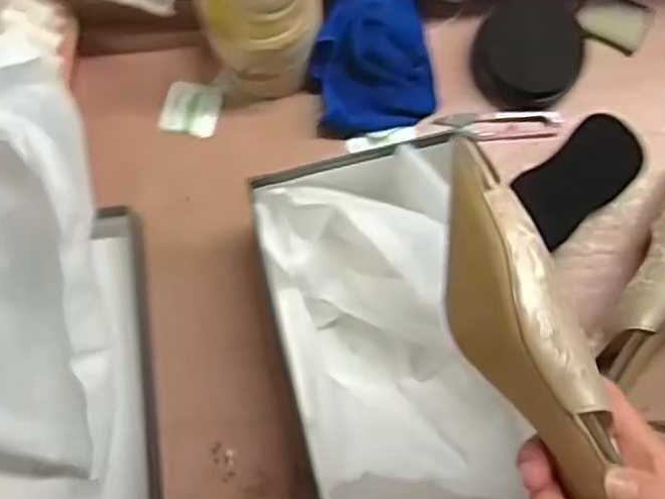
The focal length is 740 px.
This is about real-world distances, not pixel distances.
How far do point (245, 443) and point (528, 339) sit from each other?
0.945 feet

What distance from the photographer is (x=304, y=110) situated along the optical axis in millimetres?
618

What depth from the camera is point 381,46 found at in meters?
0.58

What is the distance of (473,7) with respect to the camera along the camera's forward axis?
62.2 cm

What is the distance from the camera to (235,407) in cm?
56.8

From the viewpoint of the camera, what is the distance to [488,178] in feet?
1.31

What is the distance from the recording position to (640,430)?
372mm

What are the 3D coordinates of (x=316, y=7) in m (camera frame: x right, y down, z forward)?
(-0.010, -0.185, 0.574)

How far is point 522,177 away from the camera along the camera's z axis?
1.947ft

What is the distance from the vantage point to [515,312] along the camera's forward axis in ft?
1.14

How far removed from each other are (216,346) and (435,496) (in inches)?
7.90

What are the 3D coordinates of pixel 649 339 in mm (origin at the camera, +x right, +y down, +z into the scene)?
(227, 64, 509)

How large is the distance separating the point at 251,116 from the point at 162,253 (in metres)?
0.13

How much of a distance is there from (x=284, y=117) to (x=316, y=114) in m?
0.03

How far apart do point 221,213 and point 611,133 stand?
12.52 inches

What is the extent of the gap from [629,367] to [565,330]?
0.683 feet

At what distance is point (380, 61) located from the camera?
0.58 meters

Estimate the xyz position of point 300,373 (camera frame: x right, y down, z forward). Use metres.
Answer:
(-0.020, 0.084, 0.504)
